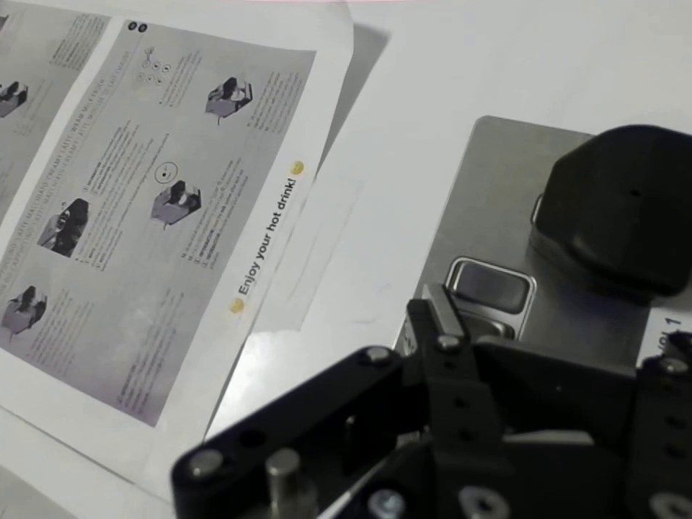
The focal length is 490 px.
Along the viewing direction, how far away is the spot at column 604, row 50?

19.2 cm.

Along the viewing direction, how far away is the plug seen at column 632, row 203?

14.6 cm.

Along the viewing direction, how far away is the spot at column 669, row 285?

14.2 cm.

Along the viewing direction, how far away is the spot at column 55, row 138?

24.7 cm.

